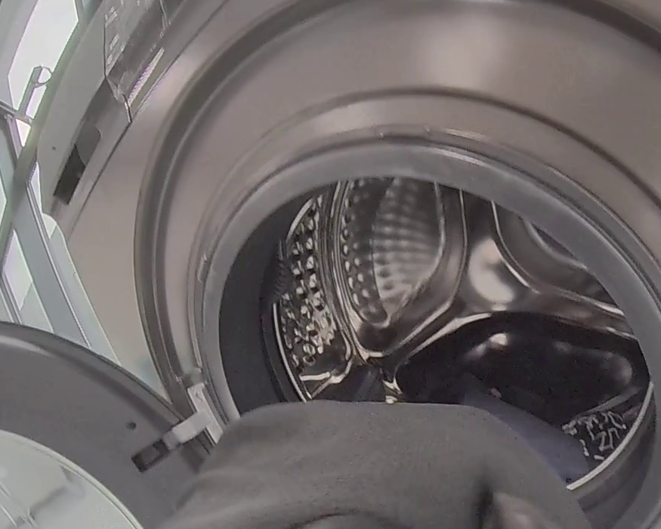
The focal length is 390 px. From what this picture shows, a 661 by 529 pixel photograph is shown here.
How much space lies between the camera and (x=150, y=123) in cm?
25.2

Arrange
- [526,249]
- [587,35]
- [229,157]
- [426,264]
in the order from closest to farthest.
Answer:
[587,35], [229,157], [526,249], [426,264]

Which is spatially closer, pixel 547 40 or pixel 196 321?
pixel 547 40

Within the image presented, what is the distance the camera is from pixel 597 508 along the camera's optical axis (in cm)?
19.7

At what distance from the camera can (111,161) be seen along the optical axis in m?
0.29

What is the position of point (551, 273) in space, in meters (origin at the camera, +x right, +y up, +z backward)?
(0.241, -0.008, -0.388)

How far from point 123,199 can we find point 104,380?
140 millimetres

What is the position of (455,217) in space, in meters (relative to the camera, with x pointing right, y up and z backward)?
(0.142, 0.056, -0.437)

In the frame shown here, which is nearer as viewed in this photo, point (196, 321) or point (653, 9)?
point (653, 9)

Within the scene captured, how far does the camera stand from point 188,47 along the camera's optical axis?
21.5 cm

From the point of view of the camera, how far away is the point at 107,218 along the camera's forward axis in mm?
317

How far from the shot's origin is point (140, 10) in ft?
0.74

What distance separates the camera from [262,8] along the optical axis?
181mm

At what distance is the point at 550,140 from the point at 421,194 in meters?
0.34

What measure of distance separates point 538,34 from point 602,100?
35 millimetres

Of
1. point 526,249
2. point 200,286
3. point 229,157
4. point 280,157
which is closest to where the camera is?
point 280,157

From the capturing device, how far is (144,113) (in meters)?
0.25

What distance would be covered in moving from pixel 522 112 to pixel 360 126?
7.3cm

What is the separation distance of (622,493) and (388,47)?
0.29 m

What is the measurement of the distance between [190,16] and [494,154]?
0.614ft

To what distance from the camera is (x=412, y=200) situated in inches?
19.03

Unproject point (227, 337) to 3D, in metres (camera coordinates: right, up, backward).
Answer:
(-0.075, -0.051, -0.285)

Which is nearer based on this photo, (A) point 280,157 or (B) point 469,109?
(B) point 469,109
